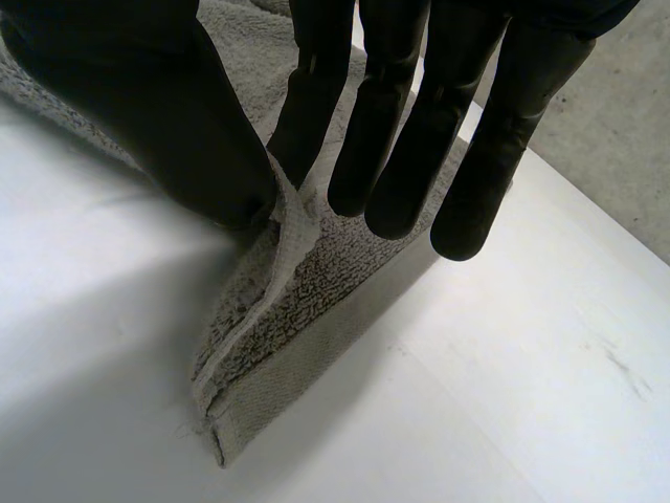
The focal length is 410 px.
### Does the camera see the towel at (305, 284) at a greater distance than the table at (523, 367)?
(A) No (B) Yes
A

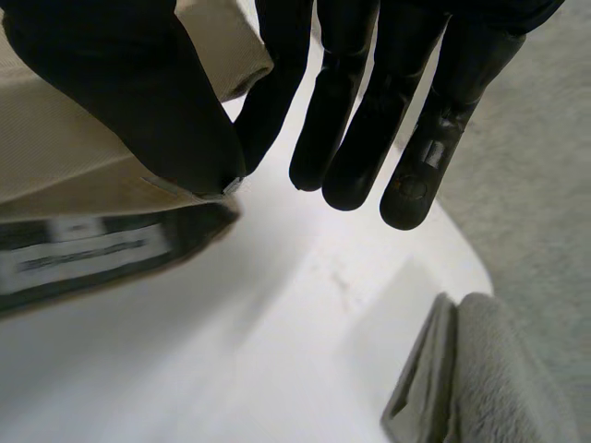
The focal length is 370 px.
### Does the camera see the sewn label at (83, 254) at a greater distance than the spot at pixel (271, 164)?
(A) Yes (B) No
B

